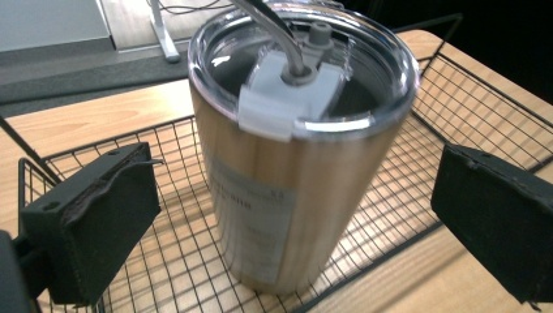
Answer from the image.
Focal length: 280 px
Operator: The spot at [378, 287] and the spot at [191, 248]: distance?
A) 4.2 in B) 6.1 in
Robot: B
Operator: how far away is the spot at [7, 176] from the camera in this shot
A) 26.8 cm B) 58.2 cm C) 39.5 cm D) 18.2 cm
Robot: A
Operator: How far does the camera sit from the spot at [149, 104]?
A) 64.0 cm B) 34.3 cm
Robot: B
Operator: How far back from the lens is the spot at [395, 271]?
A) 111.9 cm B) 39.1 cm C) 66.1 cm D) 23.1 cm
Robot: D
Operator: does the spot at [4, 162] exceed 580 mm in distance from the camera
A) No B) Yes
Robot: A
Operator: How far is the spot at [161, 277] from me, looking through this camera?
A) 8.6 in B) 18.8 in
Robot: A
